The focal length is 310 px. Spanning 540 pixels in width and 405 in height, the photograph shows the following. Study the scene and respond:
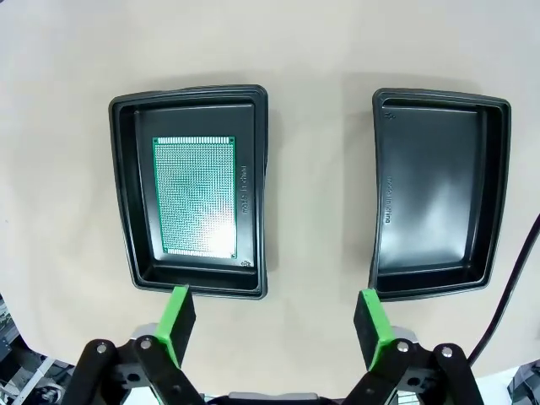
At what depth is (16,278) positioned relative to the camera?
356 millimetres

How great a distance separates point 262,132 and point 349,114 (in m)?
0.079

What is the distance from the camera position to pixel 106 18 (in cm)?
23.0

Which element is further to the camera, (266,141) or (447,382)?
(266,141)

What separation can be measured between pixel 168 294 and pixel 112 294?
0.272 feet

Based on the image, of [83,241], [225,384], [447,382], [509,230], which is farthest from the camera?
[225,384]

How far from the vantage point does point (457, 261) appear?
0.910 ft

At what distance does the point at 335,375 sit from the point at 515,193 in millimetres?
308

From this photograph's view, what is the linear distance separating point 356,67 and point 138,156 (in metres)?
0.217

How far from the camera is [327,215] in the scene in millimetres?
277

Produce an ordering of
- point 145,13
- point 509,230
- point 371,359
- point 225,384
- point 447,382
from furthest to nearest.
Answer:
point 225,384, point 509,230, point 145,13, point 371,359, point 447,382

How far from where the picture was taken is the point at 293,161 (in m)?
0.264

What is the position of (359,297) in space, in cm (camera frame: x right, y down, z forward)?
(4.0, 3.8, 12.6)

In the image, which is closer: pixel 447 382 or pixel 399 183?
pixel 447 382

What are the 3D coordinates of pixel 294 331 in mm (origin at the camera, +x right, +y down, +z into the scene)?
(29, 137, 325)

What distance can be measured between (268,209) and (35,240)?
326 millimetres

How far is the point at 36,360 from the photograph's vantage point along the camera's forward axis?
148.2 cm

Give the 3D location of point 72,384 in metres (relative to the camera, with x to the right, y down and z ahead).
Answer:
(-0.062, 0.055, 0.070)

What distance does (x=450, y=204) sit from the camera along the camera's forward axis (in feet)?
0.854

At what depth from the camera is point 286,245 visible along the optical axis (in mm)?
290

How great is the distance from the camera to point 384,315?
107mm

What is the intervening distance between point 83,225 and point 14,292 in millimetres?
255
